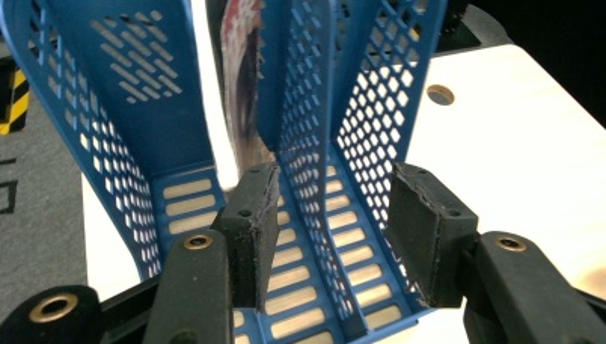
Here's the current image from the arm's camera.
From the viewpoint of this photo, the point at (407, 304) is 0.37 metres away.
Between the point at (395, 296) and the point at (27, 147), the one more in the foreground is the point at (395, 296).
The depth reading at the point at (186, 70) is 0.30 metres.
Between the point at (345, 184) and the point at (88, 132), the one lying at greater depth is the point at (345, 184).
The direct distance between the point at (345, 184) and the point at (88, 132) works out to 0.30 metres.
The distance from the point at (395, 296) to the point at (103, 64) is 0.37 metres.
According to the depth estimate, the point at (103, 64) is 0.26 metres from the camera.
